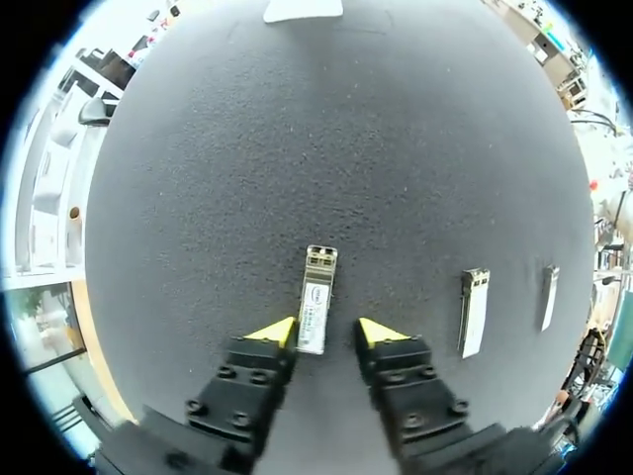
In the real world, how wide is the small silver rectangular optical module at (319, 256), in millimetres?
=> The small silver rectangular optical module at (319, 256): about 13 millimetres.
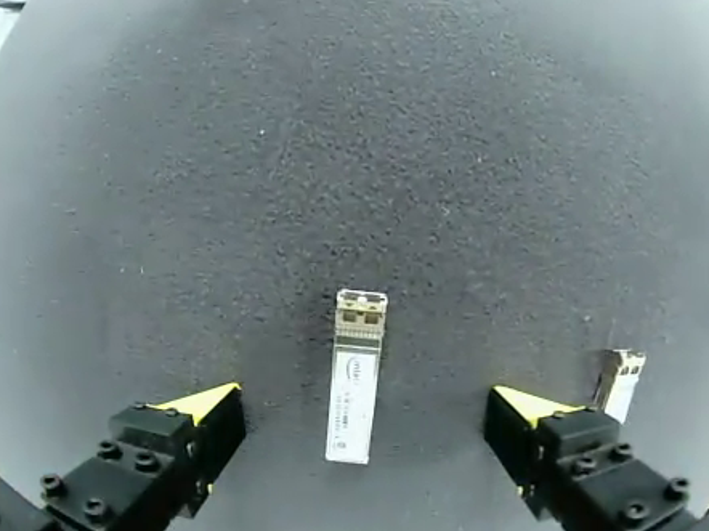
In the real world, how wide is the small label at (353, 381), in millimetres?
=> The small label at (353, 381): about 13 millimetres.
